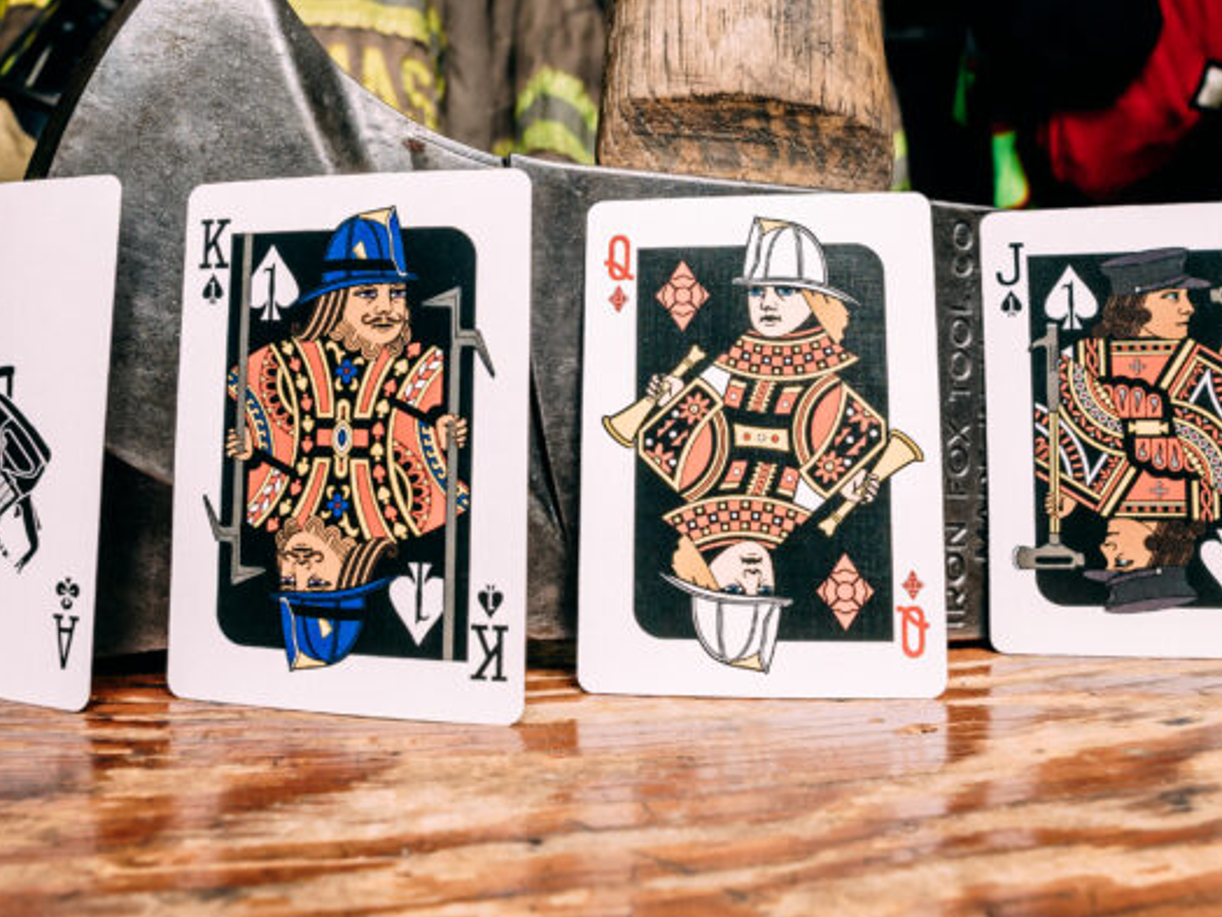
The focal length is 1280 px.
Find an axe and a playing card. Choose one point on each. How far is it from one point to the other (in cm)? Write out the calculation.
Axe: at (315, 120), depth ≈ 23.0 cm
Playing card: at (355, 446), depth ≈ 21.2 cm
Offset across the image ≈ 5.7 cm
Depth offset = 23.0 - 21.2 = 1.8 cm
Straight-line distance = √(offset across the image² + depth offset²) = √(5.7² + 1.8²) = 6.0 cm
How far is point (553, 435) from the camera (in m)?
0.227
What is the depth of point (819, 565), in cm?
21.5
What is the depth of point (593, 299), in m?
0.225
